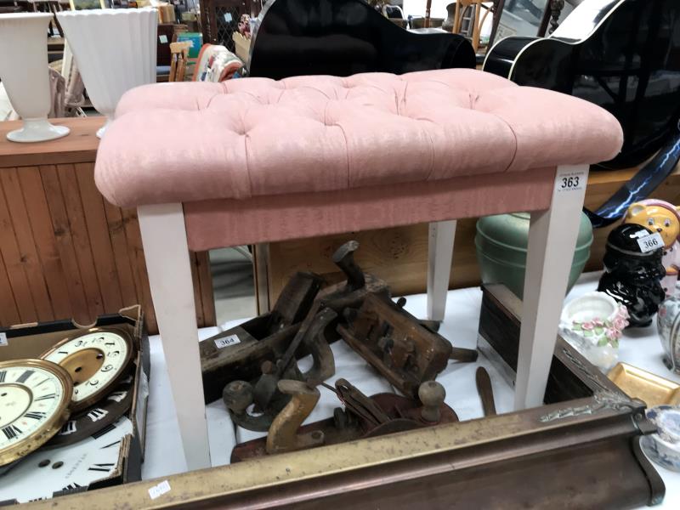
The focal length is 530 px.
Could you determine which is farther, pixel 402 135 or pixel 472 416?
pixel 472 416

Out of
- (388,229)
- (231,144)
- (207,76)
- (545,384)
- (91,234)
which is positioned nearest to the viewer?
(231,144)

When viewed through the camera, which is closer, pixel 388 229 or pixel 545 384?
pixel 545 384

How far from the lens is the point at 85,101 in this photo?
2.45m

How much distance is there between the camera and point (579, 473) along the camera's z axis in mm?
616

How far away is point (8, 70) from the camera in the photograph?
0.79 meters

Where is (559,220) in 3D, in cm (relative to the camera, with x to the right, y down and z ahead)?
(27, -4, 65)

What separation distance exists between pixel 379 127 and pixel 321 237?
1.71 ft

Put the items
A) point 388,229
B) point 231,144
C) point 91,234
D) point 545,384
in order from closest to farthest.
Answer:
point 231,144 < point 545,384 < point 91,234 < point 388,229

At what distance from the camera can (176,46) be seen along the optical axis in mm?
1541

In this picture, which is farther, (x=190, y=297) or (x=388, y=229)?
(x=388, y=229)

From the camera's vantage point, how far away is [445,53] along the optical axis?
1132mm

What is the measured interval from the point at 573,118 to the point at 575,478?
0.41m

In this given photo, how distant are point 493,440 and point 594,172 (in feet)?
2.82

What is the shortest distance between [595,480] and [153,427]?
0.61m

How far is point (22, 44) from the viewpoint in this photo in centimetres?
78

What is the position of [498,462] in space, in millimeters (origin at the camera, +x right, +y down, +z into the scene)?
(173, 227, 579)

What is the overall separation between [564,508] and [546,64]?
83 cm

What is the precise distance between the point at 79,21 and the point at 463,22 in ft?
5.42

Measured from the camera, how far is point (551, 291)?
0.68m

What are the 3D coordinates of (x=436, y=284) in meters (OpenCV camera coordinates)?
(0.18, 0.06, 1.02)

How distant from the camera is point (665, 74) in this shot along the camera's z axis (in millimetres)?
1161

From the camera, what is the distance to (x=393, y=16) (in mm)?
2545
